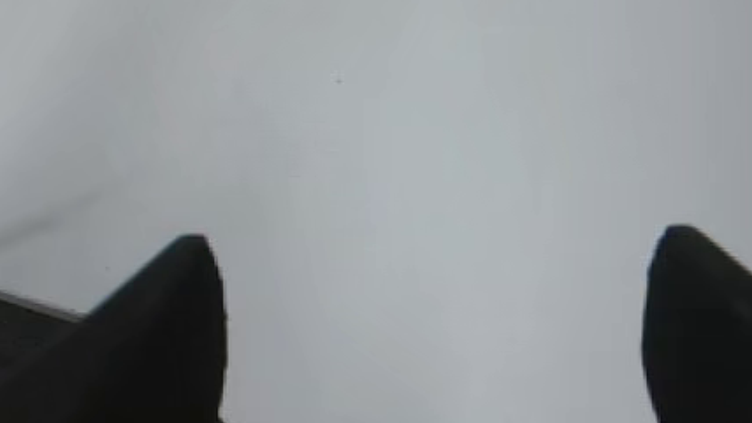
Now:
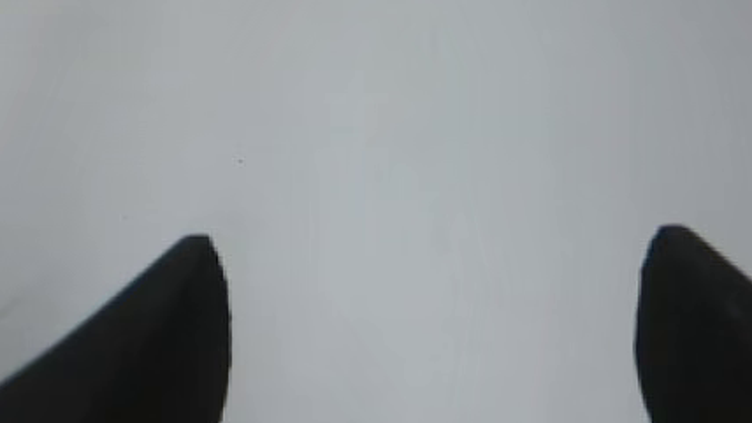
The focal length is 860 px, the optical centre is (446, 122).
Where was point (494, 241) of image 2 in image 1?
[587, 203]
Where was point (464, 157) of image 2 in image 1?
[568, 110]
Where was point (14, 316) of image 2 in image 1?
[103, 203]
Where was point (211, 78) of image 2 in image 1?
out of view
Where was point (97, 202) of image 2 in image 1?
[193, 101]
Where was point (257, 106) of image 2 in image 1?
[362, 25]
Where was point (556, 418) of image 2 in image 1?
[625, 397]
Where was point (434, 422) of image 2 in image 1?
[500, 379]
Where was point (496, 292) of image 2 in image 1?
[581, 257]
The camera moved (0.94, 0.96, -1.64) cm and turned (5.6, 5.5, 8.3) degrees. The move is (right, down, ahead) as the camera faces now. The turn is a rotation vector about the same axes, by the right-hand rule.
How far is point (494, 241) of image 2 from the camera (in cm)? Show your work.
In image 1: (587, 203)
Lens distortion: small
Without the rotation = (587, 203) rotated by (-5.6, -5.5, -8.3) degrees = (521, 272)
Disparity in y = 272 - 241 = 31 px
Pixels from centre = 272 - 122 = 150 px
Depth = (focal length * move down - pixels from centre * move ahead) / disparity = (860 * 0.96 - 150 * (-1.64)) / 31 = (825.6 - (-246)) / 31 = 1071.6 / 31 = 34.6 cm
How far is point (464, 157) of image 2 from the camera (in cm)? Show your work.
In image 1: (568, 110)
Lens distortion: small
Without the rotation = (568, 110) rotated by (-5.6, -5.5, -8.3) degrees = (488, 182)
Disparity in y = 182 - 157 = 25 px
Pixels from centre = 182 - 122 = 60 px
Depth = (focal length * move down - pixels from centre * move ahead) / disparity = (860 * 0.96 - 60 * (-1.64)) / 25 = (825.6 - (-98.4)) / 25 = 924 / 25 = 37.0 cm
